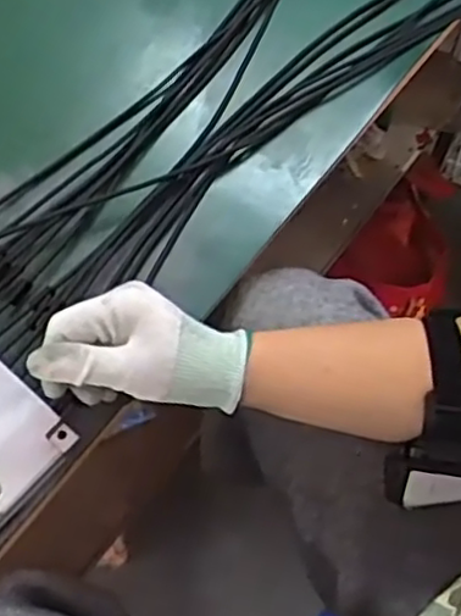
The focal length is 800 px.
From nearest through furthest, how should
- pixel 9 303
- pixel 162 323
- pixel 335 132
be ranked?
pixel 162 323, pixel 9 303, pixel 335 132

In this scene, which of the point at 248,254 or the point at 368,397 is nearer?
the point at 368,397

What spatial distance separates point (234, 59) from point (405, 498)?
0.370 metres

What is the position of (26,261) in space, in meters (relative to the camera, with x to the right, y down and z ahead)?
(-0.146, -0.033, 0.566)

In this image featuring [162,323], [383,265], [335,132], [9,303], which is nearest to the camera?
[162,323]

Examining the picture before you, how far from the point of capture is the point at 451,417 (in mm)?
485

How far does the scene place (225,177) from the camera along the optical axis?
59.9 centimetres

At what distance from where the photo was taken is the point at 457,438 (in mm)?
489

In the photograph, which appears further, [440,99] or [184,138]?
[440,99]

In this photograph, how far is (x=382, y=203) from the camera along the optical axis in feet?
3.665

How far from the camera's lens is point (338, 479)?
541 mm

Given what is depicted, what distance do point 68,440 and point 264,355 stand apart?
0.132 m

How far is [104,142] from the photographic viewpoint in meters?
0.603

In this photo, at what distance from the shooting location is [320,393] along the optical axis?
50.1cm

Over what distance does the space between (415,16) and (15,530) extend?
0.518m

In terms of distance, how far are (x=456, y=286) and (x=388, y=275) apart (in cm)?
36.1

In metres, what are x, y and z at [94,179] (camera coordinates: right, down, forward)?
(-0.103, -0.097, 0.597)

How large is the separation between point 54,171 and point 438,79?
0.729 meters

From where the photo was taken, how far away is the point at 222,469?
672mm

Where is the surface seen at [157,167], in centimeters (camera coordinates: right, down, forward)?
(-6.2, -11.9, 66.9)

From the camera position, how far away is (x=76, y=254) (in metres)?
0.574

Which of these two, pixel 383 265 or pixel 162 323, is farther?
pixel 383 265

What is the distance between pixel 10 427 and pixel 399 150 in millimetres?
782
